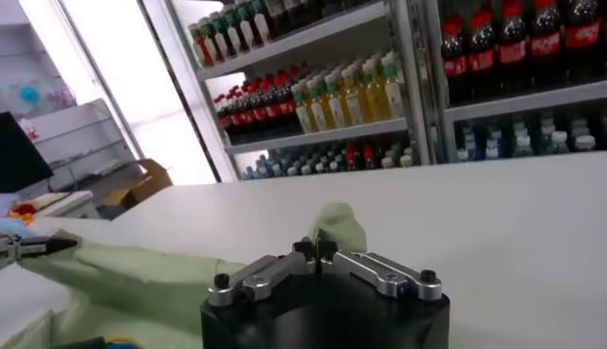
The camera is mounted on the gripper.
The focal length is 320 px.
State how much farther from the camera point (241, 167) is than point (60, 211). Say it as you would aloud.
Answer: one hundred twenty-six centimetres
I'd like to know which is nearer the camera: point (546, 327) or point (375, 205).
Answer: point (546, 327)
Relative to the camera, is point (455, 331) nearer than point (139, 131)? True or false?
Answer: true
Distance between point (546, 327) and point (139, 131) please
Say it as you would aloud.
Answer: three hundred twenty-six centimetres
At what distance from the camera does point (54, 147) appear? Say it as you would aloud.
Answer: two hundred eighty-four centimetres
